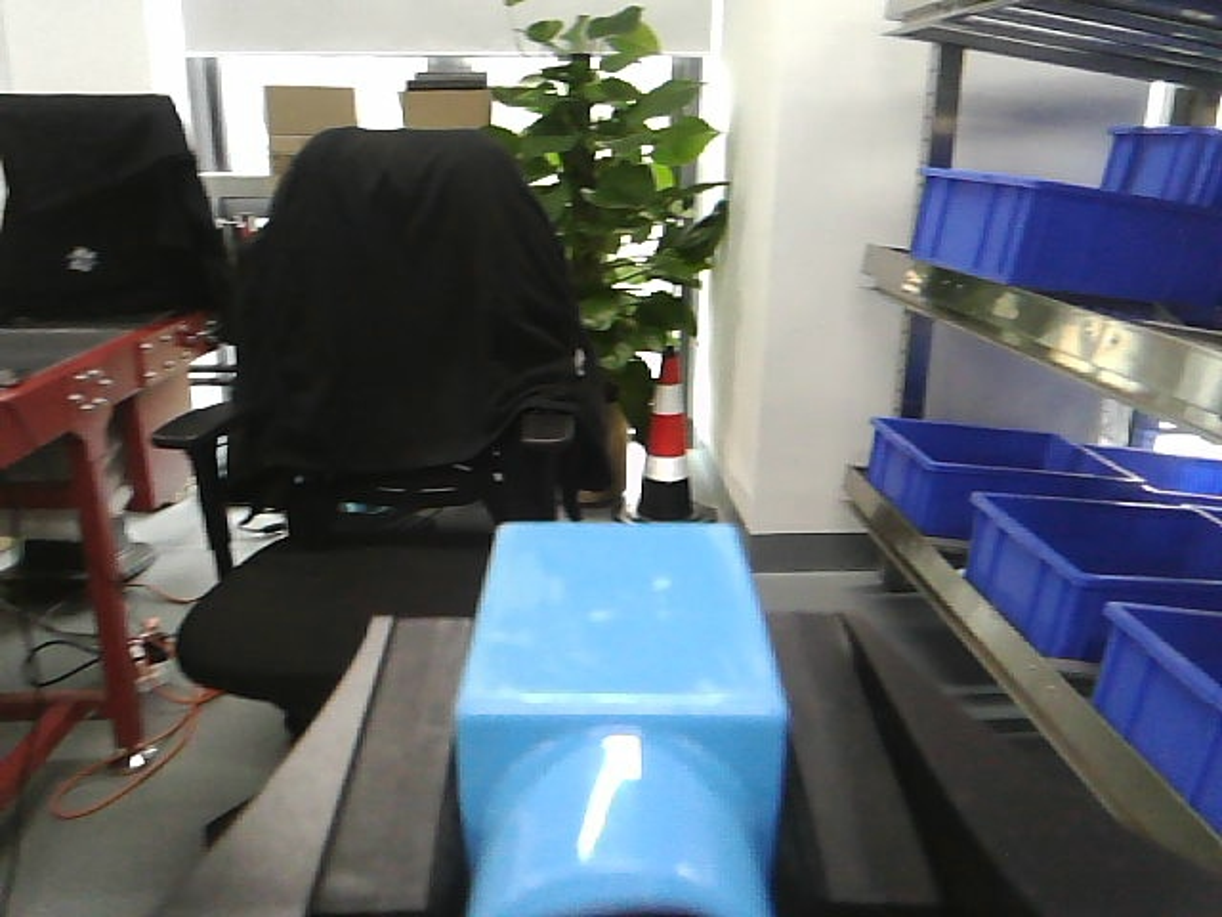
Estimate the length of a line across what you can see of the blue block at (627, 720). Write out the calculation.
Physical size: about 2.8 cm
Edge pixels: (455, 720), (787, 720)
Apparent size = 787 - 455 = 332 px
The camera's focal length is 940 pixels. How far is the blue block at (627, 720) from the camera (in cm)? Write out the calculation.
Distance from the camera = focal length * physical size / apparent size = 940 * 2.8 / 332 = 7.9 cm
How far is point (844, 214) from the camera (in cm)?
219.8
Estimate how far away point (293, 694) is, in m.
1.318
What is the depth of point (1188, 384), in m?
1.126
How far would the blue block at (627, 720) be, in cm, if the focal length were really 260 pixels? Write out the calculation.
Distance from the camera = focal length * physical size / apparent size = 260 * 2.8 / 332 = 2.2 cm
